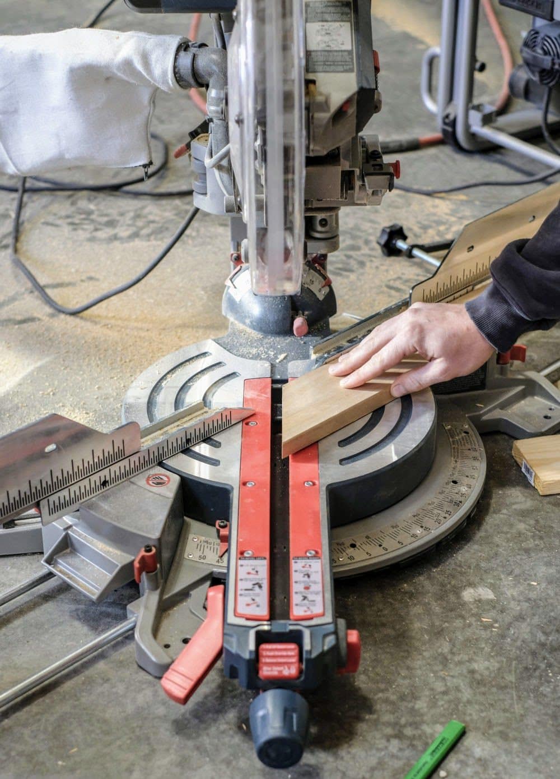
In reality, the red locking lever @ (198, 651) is 3 cm wide.
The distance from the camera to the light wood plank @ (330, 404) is 147 cm.
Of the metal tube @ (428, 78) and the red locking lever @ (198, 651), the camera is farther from the metal tube.
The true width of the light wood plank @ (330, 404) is 7 cm.
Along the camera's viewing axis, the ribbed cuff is 146 cm out.
